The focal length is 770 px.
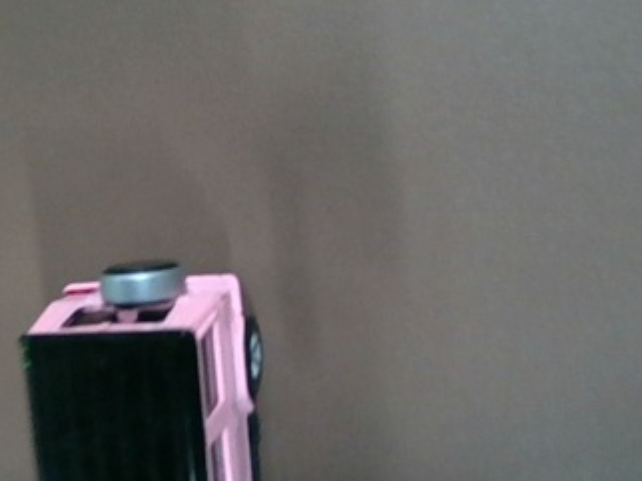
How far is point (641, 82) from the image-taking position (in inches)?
8.04

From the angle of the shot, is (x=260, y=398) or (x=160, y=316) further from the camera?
(x=260, y=398)

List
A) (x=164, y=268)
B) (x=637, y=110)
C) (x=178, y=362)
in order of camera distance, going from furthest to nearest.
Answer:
(x=637, y=110), (x=164, y=268), (x=178, y=362)

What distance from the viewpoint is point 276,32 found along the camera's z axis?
0.207 meters

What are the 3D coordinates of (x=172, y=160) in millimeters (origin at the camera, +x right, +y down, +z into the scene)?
(-41, -22, 211)

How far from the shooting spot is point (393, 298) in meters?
0.211

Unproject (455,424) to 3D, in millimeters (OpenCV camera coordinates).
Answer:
(36, 50, 213)

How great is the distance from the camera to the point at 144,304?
0.172 meters

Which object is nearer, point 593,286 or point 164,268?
point 164,268

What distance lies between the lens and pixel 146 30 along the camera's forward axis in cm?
20.8

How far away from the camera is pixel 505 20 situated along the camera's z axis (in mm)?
204

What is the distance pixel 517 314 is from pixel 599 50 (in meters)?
0.069

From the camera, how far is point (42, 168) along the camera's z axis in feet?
0.697

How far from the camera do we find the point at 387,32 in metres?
0.206

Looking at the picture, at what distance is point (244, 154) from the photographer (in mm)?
210

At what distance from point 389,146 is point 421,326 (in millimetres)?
48

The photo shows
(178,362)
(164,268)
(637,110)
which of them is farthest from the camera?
(637,110)

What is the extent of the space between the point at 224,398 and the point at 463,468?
0.251 feet

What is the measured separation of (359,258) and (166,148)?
0.199 feet

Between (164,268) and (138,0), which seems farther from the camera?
(138,0)

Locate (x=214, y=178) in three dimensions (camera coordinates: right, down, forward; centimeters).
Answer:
(-2.9, -1.7, 21.1)

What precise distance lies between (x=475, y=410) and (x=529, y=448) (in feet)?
0.057

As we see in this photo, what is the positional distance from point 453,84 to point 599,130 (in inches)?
1.48
